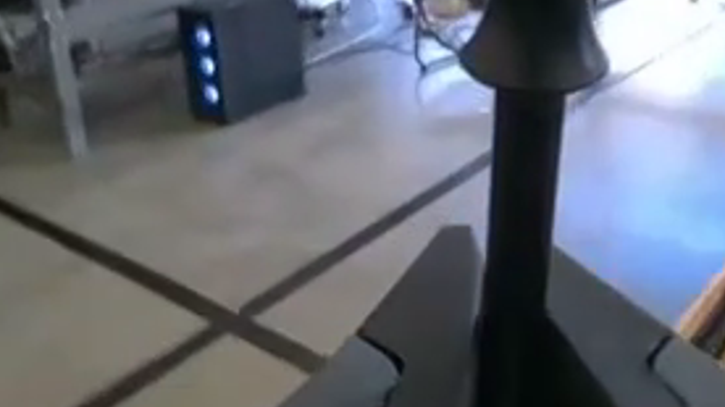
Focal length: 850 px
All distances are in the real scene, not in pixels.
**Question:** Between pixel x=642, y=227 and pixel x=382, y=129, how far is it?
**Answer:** 1.16m

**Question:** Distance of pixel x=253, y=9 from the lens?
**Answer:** 3.37m

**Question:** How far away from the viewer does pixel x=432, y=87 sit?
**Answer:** 3.62m

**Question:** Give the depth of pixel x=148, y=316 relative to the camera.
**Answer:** 2.26m

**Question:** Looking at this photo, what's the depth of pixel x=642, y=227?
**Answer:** 2.45m

